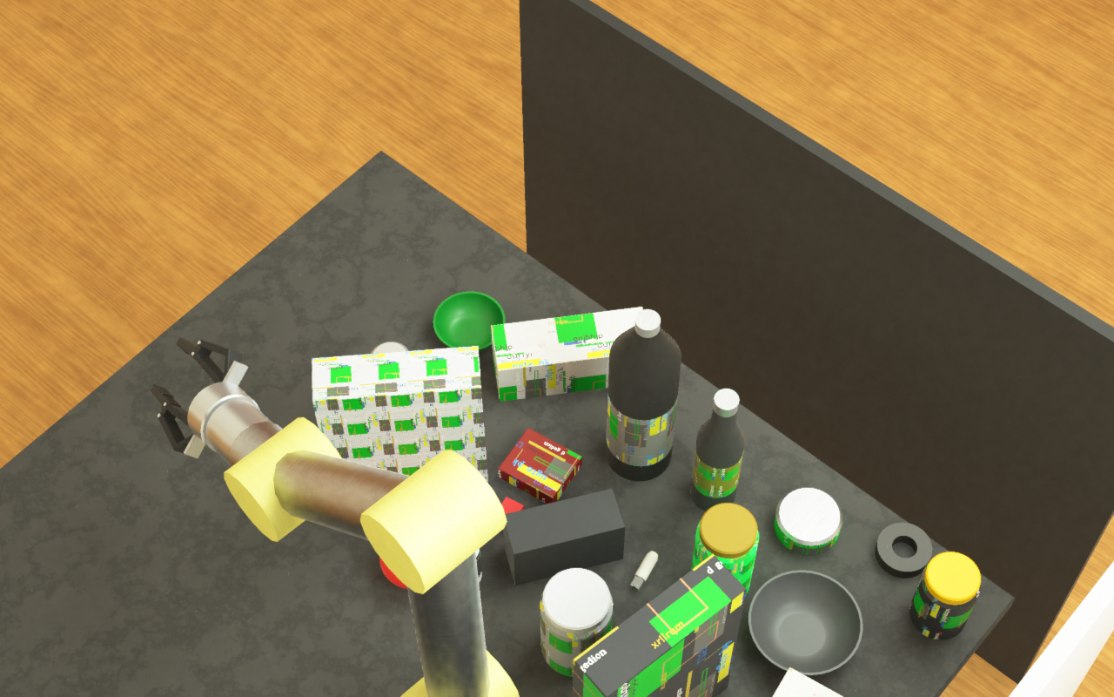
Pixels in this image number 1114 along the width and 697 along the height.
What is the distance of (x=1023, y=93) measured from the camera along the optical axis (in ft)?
12.489

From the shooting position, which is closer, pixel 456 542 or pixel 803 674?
pixel 456 542

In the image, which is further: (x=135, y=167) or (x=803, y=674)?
(x=135, y=167)

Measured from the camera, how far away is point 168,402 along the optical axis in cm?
205.1

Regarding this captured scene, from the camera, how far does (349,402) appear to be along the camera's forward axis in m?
2.041

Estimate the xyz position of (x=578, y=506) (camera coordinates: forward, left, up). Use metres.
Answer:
(2.196, -0.027, -0.197)

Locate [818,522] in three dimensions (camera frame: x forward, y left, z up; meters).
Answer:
(2.242, -0.333, -0.221)

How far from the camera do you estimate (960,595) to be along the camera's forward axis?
2099 millimetres

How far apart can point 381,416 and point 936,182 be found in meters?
1.933

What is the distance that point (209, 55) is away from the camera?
3877 mm

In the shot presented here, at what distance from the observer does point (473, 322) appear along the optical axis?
96.51 inches

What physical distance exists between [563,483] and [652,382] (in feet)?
0.787

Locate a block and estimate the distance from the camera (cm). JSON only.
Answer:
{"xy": [564, 536], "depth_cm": 217.3}

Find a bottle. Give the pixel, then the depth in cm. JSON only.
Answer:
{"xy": [642, 399], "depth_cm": 214.7}

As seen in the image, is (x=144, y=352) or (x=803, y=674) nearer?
(x=803, y=674)

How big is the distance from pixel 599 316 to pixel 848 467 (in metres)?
0.779

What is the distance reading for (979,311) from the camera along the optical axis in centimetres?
243.6

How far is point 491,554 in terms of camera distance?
225.8 centimetres

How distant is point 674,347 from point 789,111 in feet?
5.779
